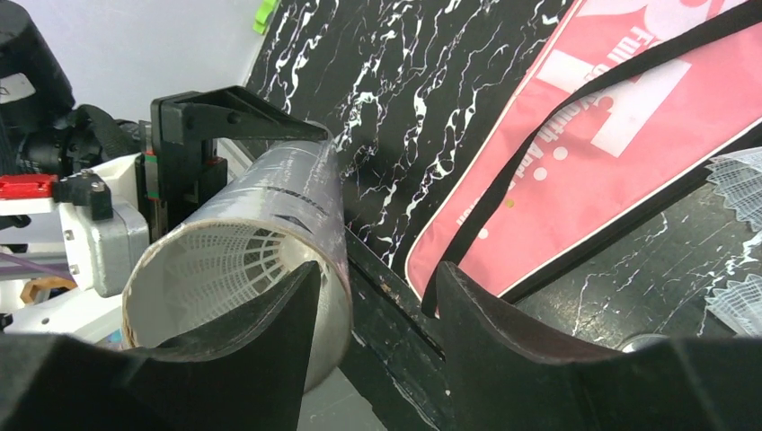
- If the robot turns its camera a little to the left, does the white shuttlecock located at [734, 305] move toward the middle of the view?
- no
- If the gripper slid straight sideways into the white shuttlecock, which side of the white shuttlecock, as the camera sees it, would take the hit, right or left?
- left
